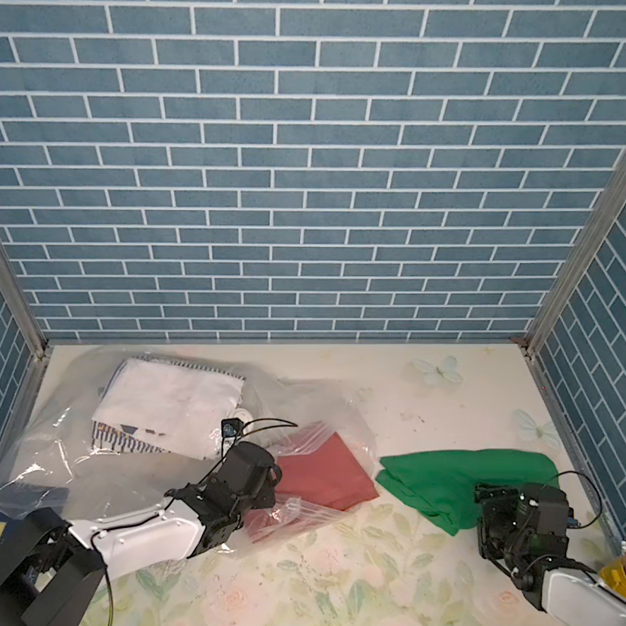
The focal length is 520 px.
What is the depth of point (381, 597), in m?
0.860
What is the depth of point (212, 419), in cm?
99.2
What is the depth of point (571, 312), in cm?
113.2
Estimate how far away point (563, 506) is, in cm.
69.0
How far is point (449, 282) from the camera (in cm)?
113.6
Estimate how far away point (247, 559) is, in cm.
89.2
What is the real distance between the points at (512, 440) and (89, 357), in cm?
93.9
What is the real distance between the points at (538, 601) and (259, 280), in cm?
78.1
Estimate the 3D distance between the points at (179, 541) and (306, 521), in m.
0.292
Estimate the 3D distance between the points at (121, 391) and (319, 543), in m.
0.482
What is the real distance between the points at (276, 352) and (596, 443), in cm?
69.5
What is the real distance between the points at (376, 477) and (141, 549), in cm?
56.8
